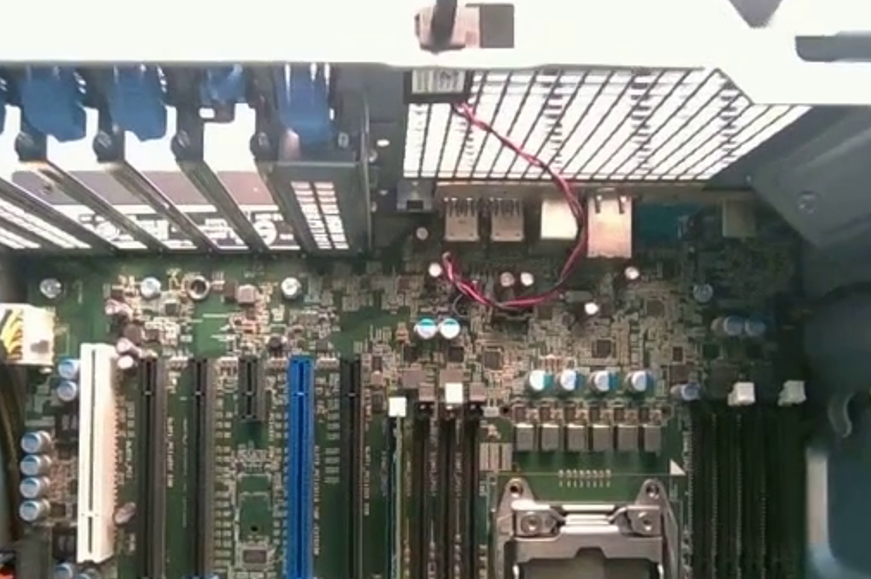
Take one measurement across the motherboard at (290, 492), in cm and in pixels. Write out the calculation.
Real span ≈ 31.3 cm
Edges: (22, 506), (785, 467)
Span in the image = √((785 − 22)² + (506 − 467)²) = 764 px
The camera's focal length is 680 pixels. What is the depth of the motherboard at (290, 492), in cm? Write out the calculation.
Distance = focal length × real span ÷ span in the image = 680 × 31.3 ÷ 764 = 27.9 cm
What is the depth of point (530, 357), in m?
0.28
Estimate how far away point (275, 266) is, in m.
0.28
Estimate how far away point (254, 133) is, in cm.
17.4
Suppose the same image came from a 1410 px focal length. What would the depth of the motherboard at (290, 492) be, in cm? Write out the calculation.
Distance = focal length × real span ÷ span in the image = 1410 × 31.3 ÷ 764 = 57.8 cm
